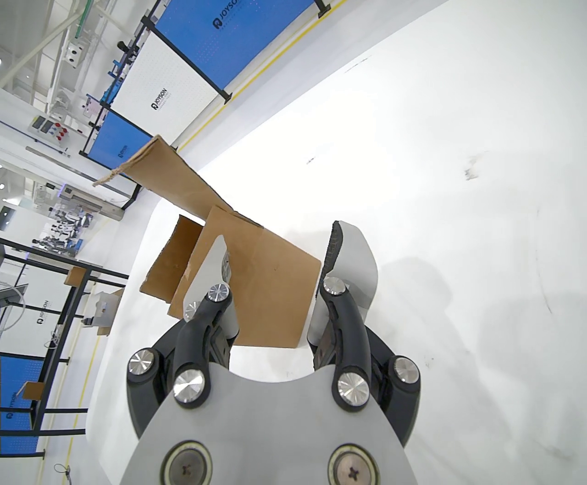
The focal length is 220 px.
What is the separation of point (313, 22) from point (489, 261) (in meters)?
2.857

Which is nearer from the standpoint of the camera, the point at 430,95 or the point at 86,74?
the point at 430,95

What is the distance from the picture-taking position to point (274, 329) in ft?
0.542

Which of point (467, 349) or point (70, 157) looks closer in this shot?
point (467, 349)

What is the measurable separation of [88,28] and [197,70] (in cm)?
197.9

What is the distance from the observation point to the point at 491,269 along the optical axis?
0.119m

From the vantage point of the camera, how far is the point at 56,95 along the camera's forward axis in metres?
3.209

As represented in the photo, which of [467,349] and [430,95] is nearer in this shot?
[467,349]

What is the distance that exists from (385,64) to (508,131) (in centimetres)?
17.3

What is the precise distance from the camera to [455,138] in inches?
6.33

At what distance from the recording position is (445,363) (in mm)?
117

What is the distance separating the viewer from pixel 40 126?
2937 millimetres

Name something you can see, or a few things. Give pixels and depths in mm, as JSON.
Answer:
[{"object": "carton", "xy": [261, 281], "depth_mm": 154}]

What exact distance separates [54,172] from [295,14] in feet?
12.846

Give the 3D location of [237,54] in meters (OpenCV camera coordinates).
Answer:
(-0.476, -1.966, 2.325)

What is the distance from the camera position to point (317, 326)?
0.092 metres

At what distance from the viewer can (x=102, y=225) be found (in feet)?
12.693

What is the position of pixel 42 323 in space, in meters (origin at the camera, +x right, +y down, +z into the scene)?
(-2.853, 1.067, 2.463)
